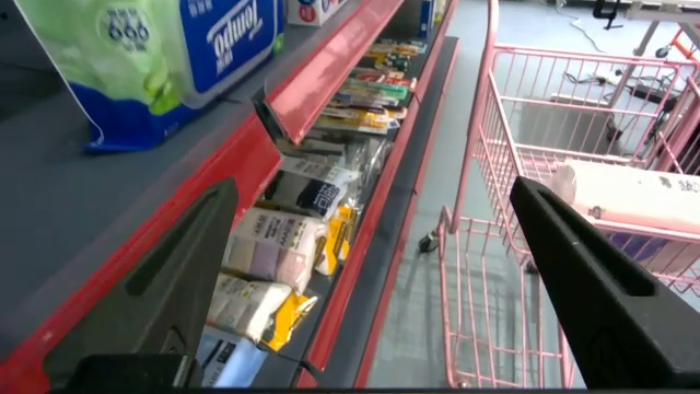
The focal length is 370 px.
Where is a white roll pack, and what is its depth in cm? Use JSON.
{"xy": [641, 197], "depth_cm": 42.2}
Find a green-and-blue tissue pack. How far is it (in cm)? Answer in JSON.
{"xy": [164, 49], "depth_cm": 18.1}
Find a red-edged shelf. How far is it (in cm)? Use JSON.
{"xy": [317, 93], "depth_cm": 29.9}
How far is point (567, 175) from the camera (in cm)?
46.3
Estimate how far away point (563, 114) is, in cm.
185.8
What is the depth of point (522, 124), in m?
1.768
